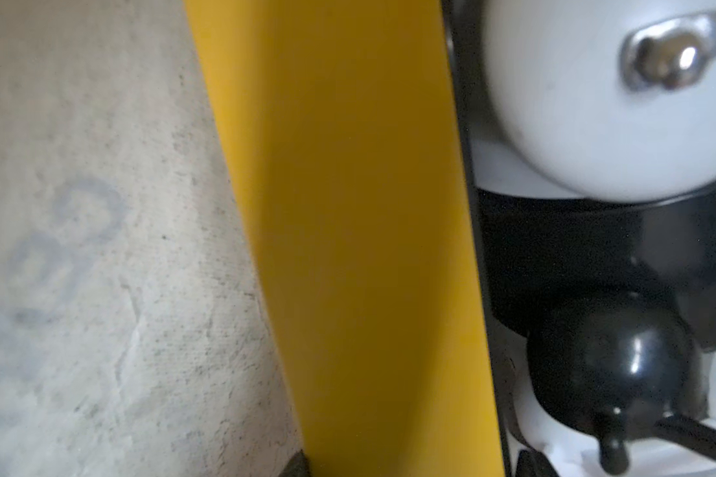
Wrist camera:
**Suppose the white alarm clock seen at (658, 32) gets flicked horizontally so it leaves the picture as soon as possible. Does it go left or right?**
right

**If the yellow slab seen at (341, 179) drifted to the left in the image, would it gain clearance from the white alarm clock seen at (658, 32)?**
yes

